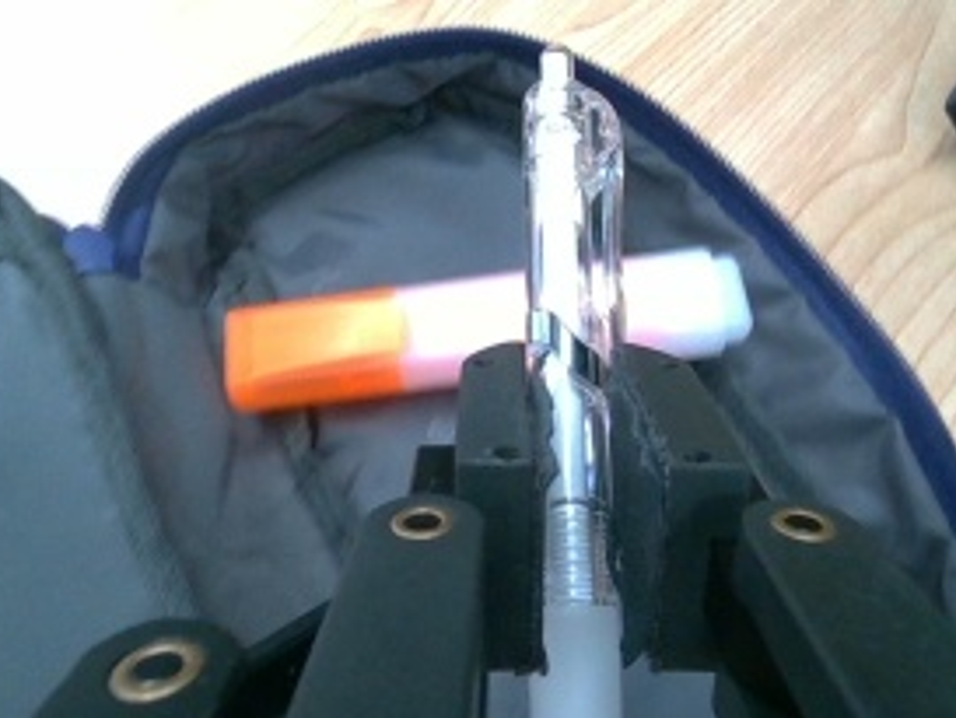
Is the width of the orange cap seen at (313, 348) greater than 10 millimetres?
A. Yes
B. No
Answer: A
If the highlighter seen at (376, 341) marks the destination, how far should the orange cap seen at (313, 348) travel left/right, up/down and forward/back as the camera sees it? Roughly is fine.
Answer: right 14 millimetres / up 2 millimetres / back 0 millimetres
